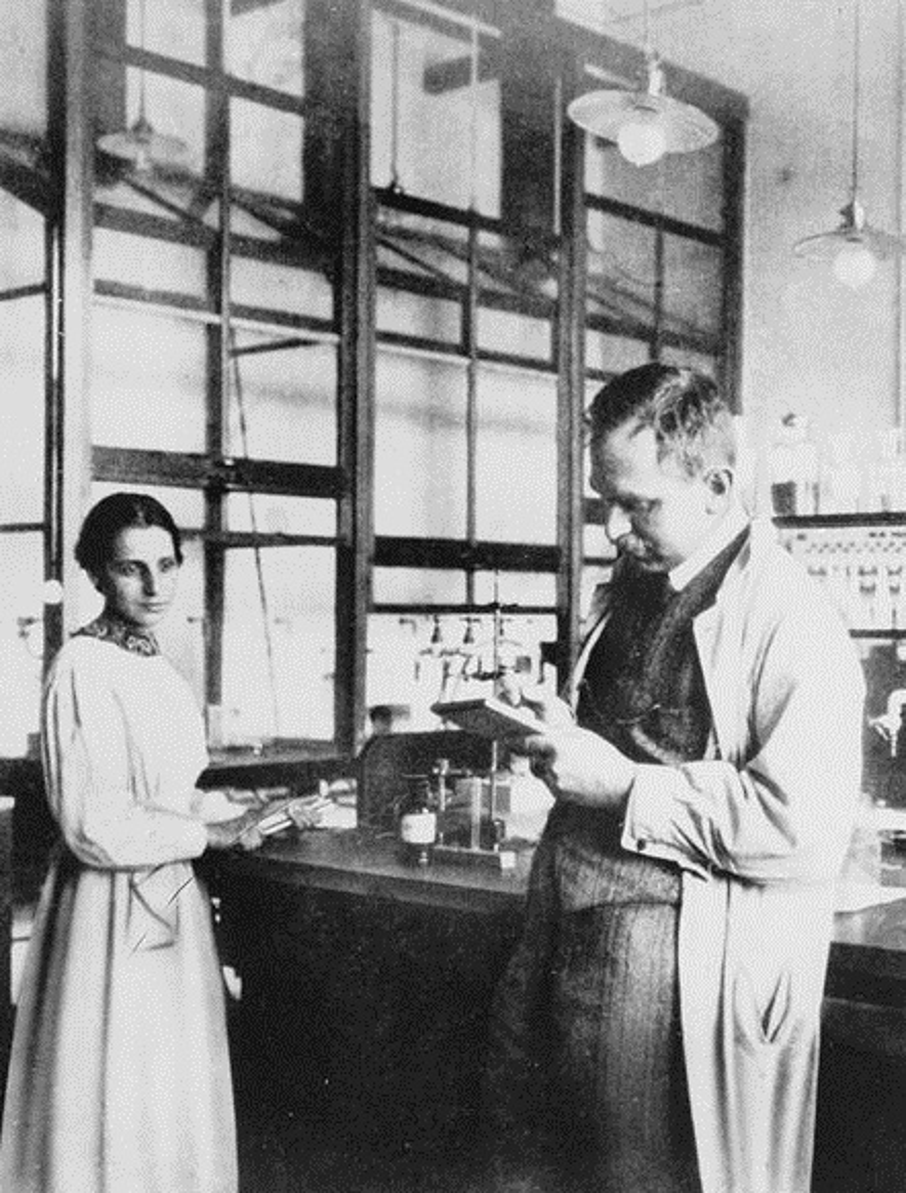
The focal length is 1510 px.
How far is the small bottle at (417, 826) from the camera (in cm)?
327.3
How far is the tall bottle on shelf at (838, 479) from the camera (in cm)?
569.1
